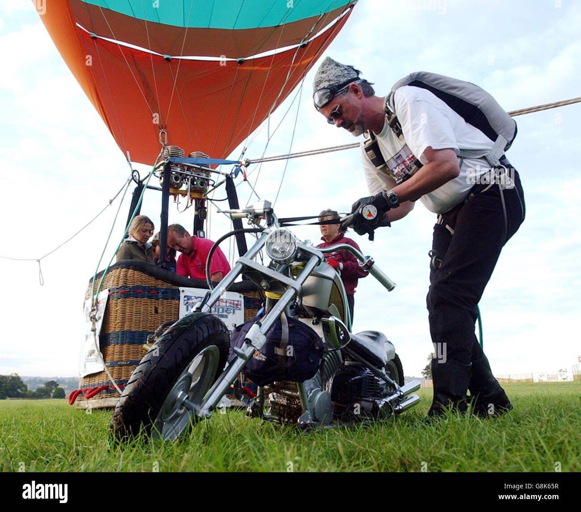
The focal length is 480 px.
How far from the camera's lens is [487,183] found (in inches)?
81.3

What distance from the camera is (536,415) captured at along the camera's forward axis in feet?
6.79

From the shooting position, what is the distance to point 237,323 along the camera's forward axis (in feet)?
13.0

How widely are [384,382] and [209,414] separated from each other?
111cm

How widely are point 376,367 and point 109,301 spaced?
2.43m

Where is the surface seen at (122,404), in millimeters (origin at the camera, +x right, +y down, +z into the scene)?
(-500, 442, 1423)

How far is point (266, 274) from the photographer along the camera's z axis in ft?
5.53

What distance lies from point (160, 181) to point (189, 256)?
1.03 metres

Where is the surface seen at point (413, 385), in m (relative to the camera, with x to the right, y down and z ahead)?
(0.64, 0.68, 2.50)

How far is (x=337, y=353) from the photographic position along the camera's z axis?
2.17m

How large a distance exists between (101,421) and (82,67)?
4933 mm

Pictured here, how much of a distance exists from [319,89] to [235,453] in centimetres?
155

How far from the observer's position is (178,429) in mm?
1581

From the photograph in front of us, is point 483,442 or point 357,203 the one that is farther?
point 357,203

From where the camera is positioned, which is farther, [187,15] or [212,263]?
[187,15]

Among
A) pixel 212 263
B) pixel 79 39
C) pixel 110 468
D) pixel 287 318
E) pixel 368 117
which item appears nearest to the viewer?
pixel 110 468

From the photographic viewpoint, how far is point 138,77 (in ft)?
22.1

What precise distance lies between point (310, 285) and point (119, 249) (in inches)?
107

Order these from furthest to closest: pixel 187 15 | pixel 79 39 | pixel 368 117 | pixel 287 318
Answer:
1. pixel 187 15
2. pixel 79 39
3. pixel 368 117
4. pixel 287 318

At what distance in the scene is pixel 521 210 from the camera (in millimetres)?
2150

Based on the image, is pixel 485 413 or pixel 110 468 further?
pixel 485 413

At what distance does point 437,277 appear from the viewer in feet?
6.95

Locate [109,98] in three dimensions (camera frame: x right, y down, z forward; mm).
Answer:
(-2453, -2138, 6492)
